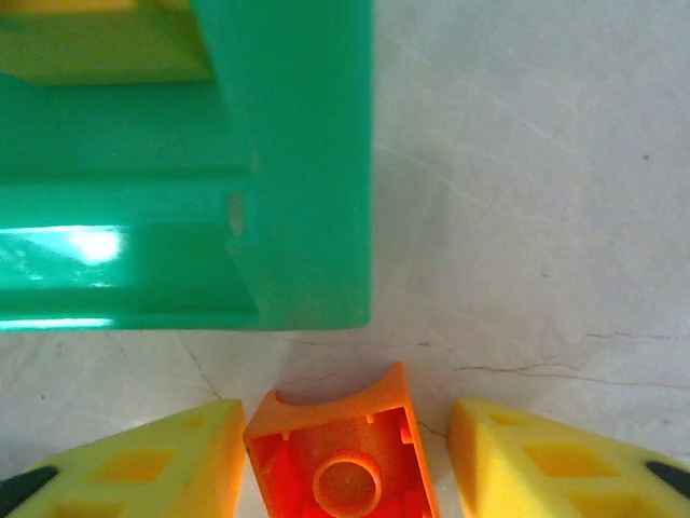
Could you work out the distance between pixel <449, 260> and pixel <522, 199> in millimeters?
Answer:
I get 19 mm.
Could you work out the distance between pixel <98, 448> and pixel <193, 40> in millimeters?
Answer:
I get 69 mm.
Could you work out the distance between pixel <112, 259> and pixel <362, 232> in millimeters?
Answer:
I get 32 mm.
Could you check if pixel <449, 260> is closer to the camera than 50 mm? True or false?
Answer:
false
Camera-to-pixel <457, 80> range in millimeters?
Answer:
Close to 83 mm.
Is the gap between the camera and pixel <112, 259> smaller than 26 mm? True or false?
Answer:
false
What's the front-to-back distance from pixel <362, 232> to pixel <98, 448>, relative to the camera in millimeters?
Answer:
Around 27 mm, I think.
What depth would a depth sensor at the camera report for pixel <193, 40> in millimeters?
Answer:
Its depth is about 69 mm.
